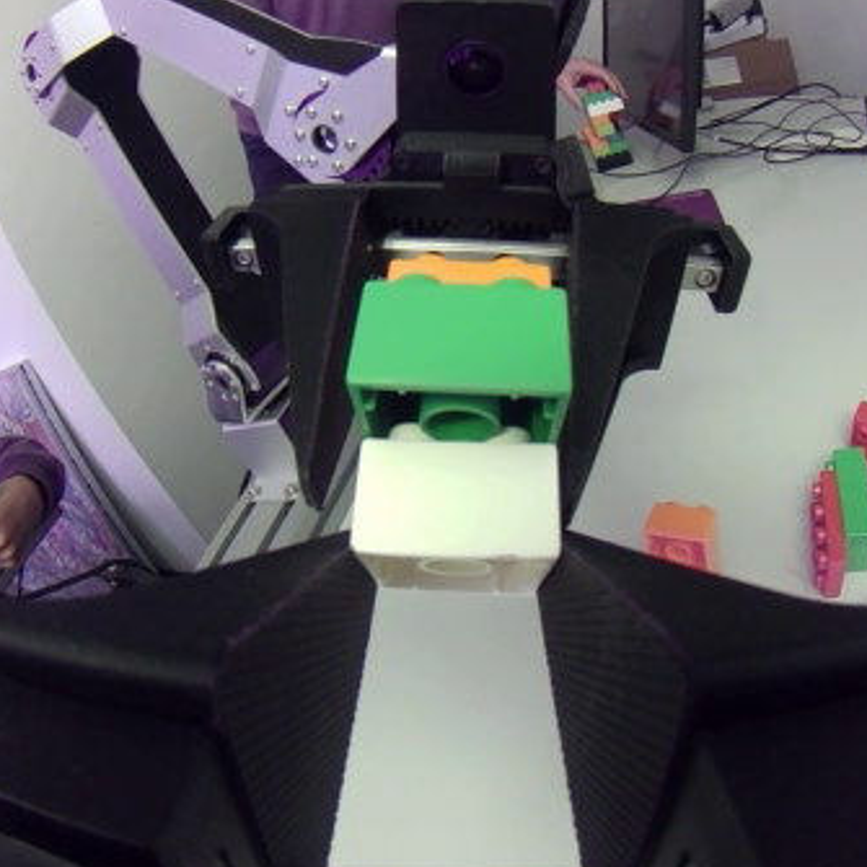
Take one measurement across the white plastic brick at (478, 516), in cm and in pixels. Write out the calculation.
Actual size ≈ 3.4 cm
Endpoints: (353, 514), (560, 518)
Size in pixels = √((560 − 353)² + (518 − 514)²) = 207 px
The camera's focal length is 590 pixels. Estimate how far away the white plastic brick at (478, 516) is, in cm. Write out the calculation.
Depth = focal length × actual size ÷ size in pixels = 590 × 3.4 ÷ 207 = 9.7 cm
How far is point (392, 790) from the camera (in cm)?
24.3
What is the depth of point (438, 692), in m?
0.288
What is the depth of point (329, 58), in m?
0.228
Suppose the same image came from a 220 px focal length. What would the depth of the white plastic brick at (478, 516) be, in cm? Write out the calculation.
Depth = focal length × actual size ÷ size in pixels = 220 × 3.4 ÷ 207 = 3.6 cm
